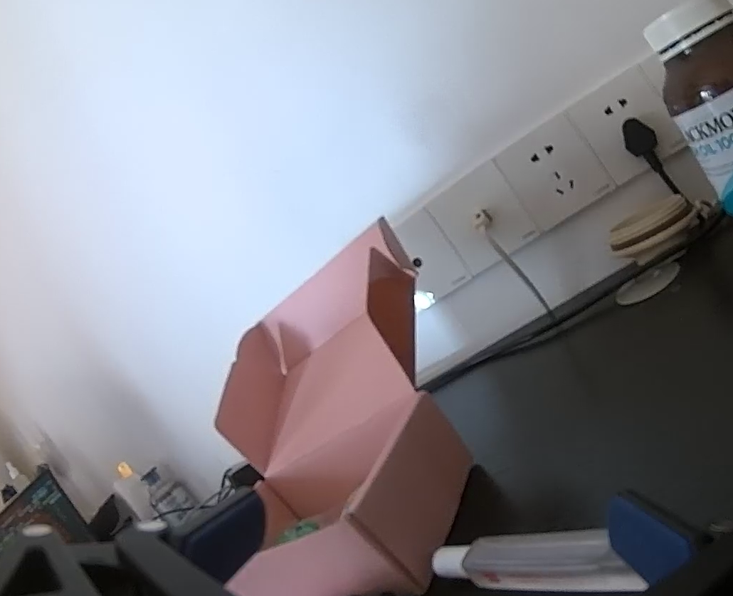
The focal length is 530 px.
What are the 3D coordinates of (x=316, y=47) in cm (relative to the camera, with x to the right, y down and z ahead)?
(-6.1, -27.5, 53.2)

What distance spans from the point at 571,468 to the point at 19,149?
3.234ft

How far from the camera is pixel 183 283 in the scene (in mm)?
705

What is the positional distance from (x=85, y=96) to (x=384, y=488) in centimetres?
74.3

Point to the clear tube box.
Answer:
(543,561)

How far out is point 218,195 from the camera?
0.638m

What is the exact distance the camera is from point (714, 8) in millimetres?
236

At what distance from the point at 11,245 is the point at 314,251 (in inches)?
27.34

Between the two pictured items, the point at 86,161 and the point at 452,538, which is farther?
the point at 86,161

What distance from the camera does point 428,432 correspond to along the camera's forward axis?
0.969 ft

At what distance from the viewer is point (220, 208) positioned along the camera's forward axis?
642 millimetres

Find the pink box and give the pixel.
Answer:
(351, 476)

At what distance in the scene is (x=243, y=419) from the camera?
42.6 centimetres

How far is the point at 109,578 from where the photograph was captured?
0.237 feet

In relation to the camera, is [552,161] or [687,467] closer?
[687,467]

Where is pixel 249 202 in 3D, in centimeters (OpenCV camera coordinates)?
(-14.2, -11.7, 62.4)

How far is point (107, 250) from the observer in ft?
2.458

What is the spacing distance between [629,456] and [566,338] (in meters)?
0.198
